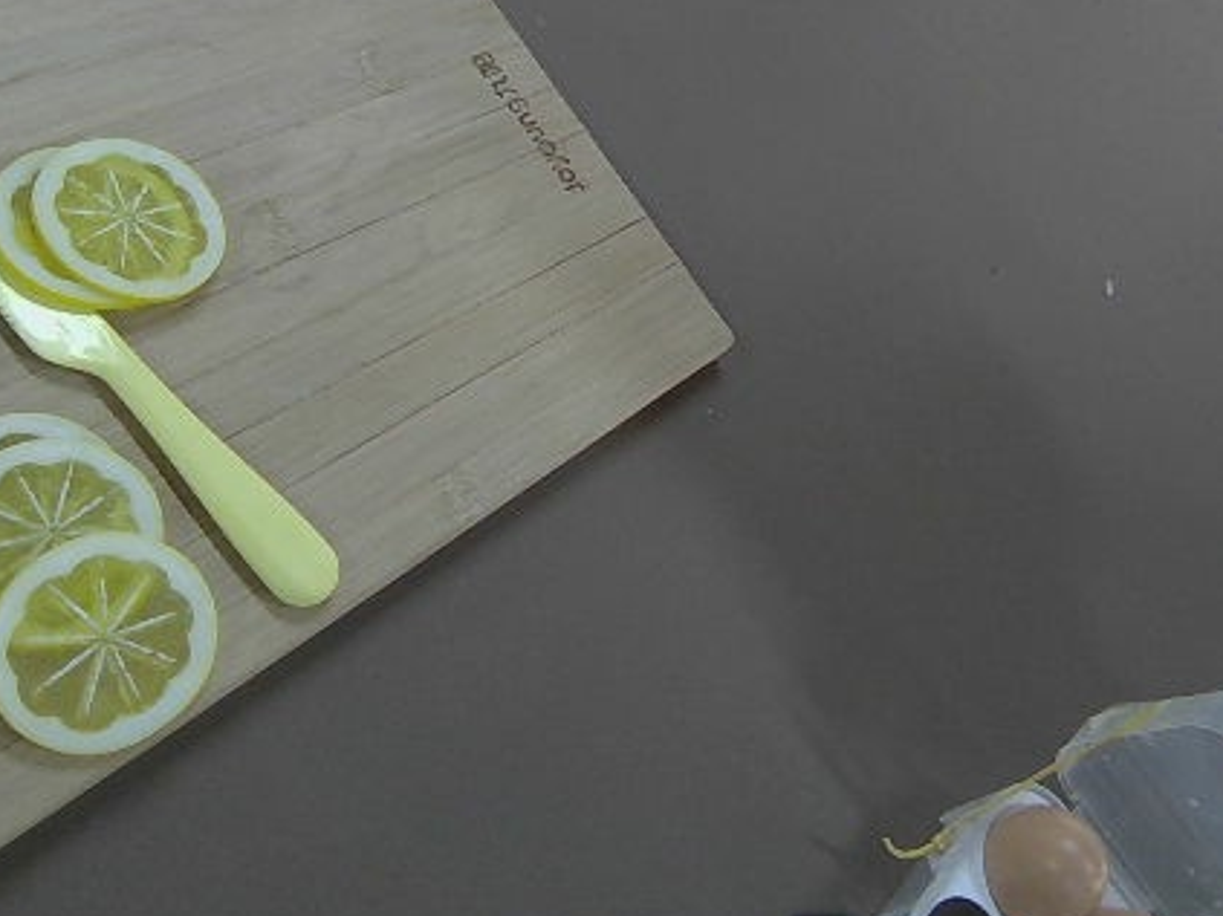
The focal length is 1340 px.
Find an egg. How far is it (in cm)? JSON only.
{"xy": [1048, 862], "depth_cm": 46.8}
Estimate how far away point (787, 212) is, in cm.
62.6
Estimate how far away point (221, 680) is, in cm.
38.5
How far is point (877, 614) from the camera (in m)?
0.547
